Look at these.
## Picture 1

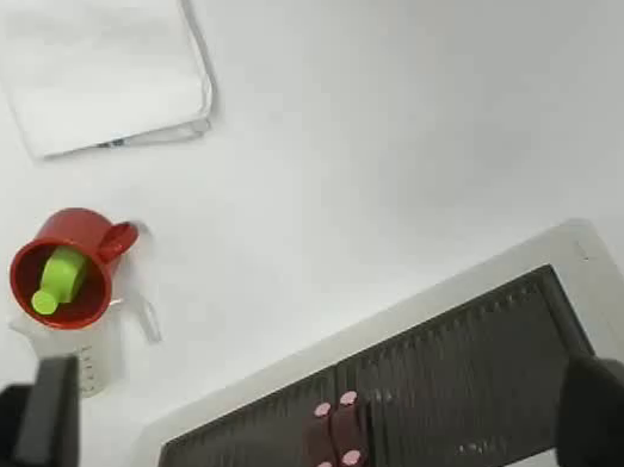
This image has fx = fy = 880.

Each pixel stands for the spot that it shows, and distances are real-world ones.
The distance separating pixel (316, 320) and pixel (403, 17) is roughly 0.282 m.
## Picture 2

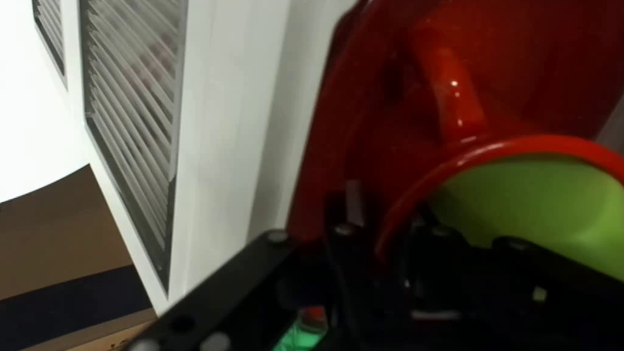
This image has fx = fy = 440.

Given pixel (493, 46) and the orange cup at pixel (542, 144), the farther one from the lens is pixel (493, 46).
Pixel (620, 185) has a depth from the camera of 0.149 m.
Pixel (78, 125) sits 0.385 m from the camera.
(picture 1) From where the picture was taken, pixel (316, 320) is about 0.833 m away.
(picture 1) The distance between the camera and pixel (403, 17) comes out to 0.716 m.
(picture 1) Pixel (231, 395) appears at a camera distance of 0.854 m.
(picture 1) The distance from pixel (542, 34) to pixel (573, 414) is 0.606 m.
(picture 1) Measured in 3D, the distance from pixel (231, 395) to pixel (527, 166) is 0.340 m.
